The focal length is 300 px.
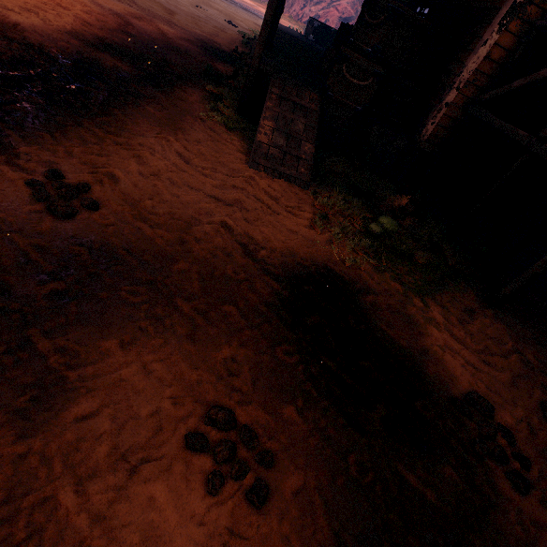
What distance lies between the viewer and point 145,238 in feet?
9.80

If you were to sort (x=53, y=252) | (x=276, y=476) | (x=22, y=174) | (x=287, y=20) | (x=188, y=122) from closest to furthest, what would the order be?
(x=276, y=476)
(x=53, y=252)
(x=22, y=174)
(x=188, y=122)
(x=287, y=20)

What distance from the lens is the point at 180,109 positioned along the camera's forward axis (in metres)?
5.54

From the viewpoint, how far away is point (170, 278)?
2745mm

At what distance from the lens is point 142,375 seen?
2.08m

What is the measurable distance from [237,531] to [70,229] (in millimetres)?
2683

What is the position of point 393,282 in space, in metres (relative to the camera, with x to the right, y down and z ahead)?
(1.63, 0.12, 4.04)

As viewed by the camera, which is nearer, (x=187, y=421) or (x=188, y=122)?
(x=187, y=421)

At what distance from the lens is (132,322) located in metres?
2.32

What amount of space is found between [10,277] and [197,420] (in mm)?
1725

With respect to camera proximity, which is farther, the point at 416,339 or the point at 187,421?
the point at 416,339

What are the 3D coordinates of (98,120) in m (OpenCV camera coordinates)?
(-2.46, -2.16, 4.21)

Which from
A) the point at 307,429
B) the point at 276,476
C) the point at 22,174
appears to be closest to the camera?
the point at 276,476

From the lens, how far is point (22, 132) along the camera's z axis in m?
3.42

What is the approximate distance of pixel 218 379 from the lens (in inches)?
89.1

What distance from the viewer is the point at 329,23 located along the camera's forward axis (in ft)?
122

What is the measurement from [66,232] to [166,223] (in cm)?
91

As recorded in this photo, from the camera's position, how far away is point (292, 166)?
518cm

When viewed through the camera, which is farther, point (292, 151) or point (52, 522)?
point (292, 151)

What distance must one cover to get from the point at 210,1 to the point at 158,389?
26.1 metres

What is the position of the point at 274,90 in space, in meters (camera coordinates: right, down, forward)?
(0.03, -3.50, 5.67)

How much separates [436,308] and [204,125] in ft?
16.0

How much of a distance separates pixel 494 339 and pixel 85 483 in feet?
15.2
